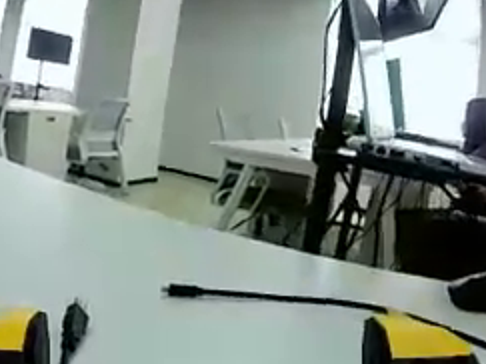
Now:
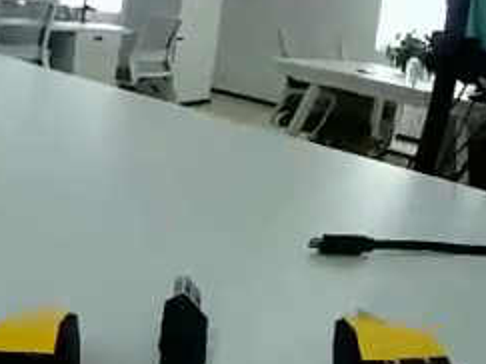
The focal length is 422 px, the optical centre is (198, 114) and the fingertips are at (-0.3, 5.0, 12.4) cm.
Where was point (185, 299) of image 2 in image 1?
[77, 306]
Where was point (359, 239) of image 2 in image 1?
[192, 287]
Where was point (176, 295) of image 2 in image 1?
[71, 305]
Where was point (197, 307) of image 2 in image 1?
[84, 312]
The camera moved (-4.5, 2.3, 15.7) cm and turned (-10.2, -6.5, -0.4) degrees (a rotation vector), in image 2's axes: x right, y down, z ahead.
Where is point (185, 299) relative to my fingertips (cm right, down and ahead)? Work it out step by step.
In image 1: (77, 306)
Lens distortion: too large to triangulate
Estimated depth ≈ 13.0 cm
Right of the camera ≈ -0.5 cm
Down from the camera ≈ 6.1 cm
From the fingertips = (right, down, depth) - fingertips = (-0.5, 6.1, 13.0) - (-0.3, 5.0, 12.4) = (-0.2, 1.1, 0.6) cm
Between the fingers? maybe
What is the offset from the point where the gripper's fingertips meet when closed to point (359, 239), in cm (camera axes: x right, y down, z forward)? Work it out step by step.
In image 1: (192, 287)
Lens distortion: too large to triangulate
Estimated depth ≈ 20.2 cm
Right of the camera ≈ 8.3 cm
Down from the camera ≈ 6.5 cm
From the fingertips = (right, down, depth) - fingertips = (8.3, 6.5, 20.2) - (-0.3, 5.0, 12.4) = (8.6, 1.5, 7.8) cm
Between the fingers? no
